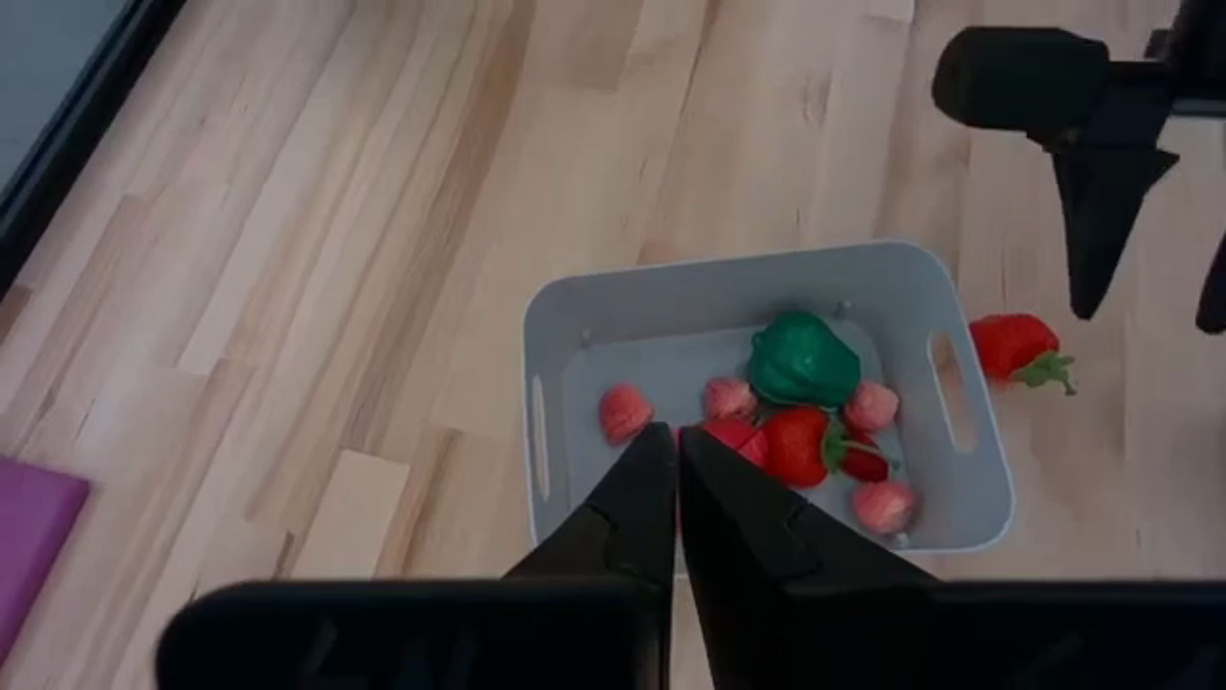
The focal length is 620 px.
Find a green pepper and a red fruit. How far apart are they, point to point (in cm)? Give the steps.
Green pepper: pixel (801, 363), depth ~ 30.8 cm
Red fruit: pixel (1016, 338), depth ~ 31.9 cm
Offset in the image plane ~ 11.6 cm
Depth offset = 31.9 - 30.8 = 1.1 cm
Total distance = sqrt(offset in the image plane**2 + depth offset**2) = sqrt(11.6**2 + 1.1**2) = 11.7 cm
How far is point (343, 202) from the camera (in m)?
0.401
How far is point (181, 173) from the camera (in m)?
0.414
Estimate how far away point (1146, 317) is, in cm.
35.4
